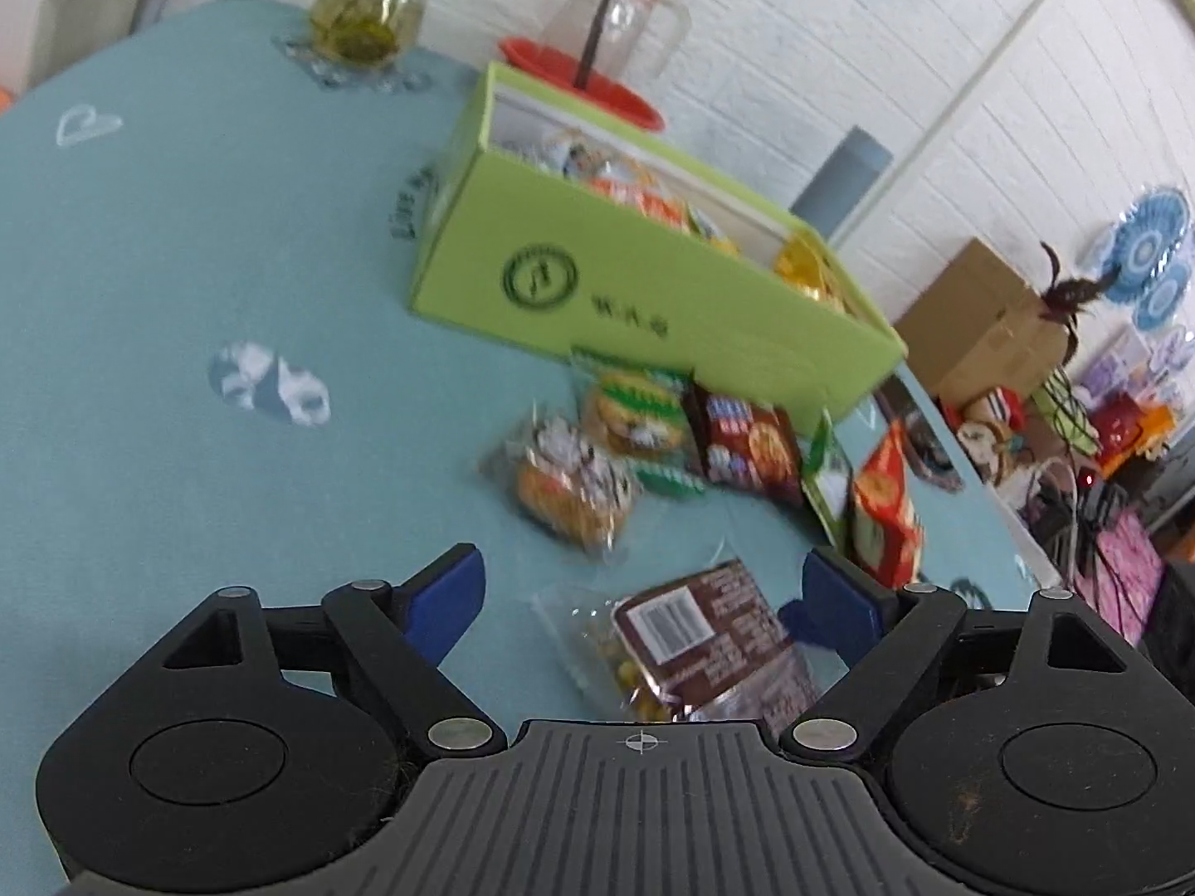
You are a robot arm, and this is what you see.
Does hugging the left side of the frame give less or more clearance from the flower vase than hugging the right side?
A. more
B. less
B.
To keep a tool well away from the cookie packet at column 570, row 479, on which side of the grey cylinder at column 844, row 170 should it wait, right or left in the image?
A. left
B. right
B.
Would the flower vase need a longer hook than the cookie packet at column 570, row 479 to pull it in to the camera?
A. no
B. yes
B.
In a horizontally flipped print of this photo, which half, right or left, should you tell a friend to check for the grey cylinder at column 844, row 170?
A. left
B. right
A.
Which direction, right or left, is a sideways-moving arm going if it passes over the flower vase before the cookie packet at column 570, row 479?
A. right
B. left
A.
